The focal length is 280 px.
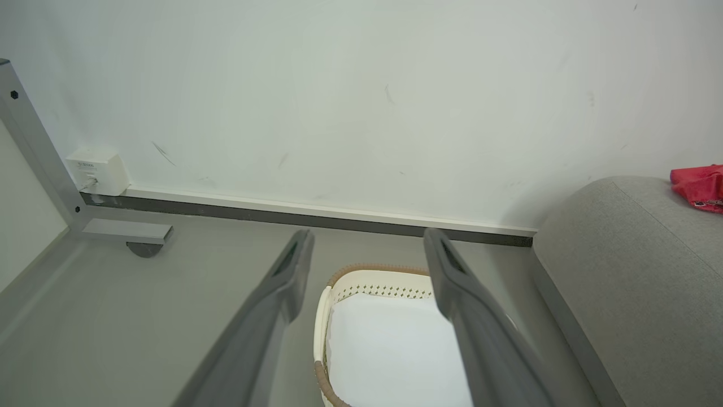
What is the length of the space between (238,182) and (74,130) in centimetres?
35.9

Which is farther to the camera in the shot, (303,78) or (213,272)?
(213,272)

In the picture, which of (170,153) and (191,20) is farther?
(170,153)

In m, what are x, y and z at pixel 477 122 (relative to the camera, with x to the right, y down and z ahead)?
(0.251, -0.203, 0.597)

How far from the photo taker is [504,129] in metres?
0.61

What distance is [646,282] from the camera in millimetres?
419

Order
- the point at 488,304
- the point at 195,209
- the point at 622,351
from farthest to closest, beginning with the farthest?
the point at 195,209 > the point at 622,351 > the point at 488,304

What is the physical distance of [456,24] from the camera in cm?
48.0

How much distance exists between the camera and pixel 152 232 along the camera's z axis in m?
0.56

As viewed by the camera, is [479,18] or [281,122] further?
[281,122]

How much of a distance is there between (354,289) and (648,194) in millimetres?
570

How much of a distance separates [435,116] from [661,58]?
0.46 meters

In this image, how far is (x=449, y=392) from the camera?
43.4cm

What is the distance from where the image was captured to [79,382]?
1.353ft

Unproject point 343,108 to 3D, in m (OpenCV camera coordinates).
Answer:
(-0.039, -0.221, 0.569)

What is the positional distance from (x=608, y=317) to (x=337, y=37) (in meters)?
0.69

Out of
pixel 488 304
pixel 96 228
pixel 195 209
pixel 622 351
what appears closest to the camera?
pixel 488 304

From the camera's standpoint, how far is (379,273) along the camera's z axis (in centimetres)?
50.5

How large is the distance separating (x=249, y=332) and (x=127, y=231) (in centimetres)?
67.5

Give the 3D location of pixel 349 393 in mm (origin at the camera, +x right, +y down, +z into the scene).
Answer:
(-18, 259, 394)

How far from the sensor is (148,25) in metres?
0.46

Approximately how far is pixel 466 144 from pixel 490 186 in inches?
5.87

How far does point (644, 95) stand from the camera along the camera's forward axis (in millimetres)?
564
